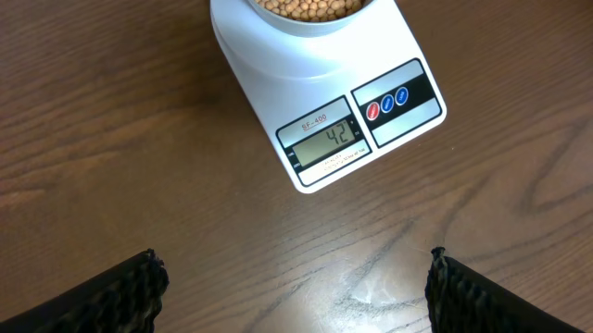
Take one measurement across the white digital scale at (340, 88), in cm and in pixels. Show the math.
Actual span ≈ 15.1 cm
Edges: (250, 102), (404, 21)
Span in the image = √((404 − 250)² + (102 − 21)²) = 174 px
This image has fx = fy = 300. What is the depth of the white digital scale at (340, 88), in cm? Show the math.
Distance from the camera = focal length × actual span ÷ span in the image = 300 × 15.1 ÷ 174 = 26.0 cm
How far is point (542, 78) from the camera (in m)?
0.287
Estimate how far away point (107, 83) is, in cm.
26.8
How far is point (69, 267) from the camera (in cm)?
26.1
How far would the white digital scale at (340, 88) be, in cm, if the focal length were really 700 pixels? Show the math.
Distance from the camera = focal length × actual span ÷ span in the image = 700 × 15.1 ÷ 174 = 60.7 cm
